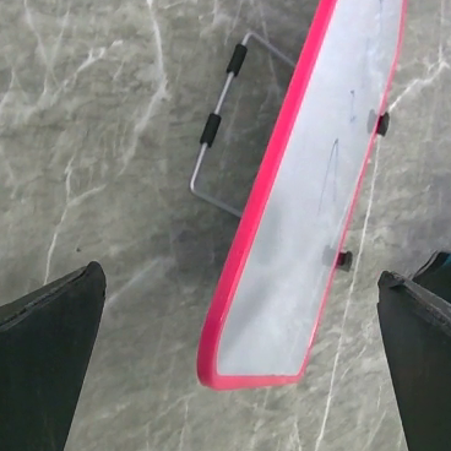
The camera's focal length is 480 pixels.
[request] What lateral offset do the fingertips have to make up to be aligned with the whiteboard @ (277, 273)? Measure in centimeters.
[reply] Right: 1.5 centimeters
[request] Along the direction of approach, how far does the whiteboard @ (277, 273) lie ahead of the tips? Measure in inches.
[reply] About 1.9 inches
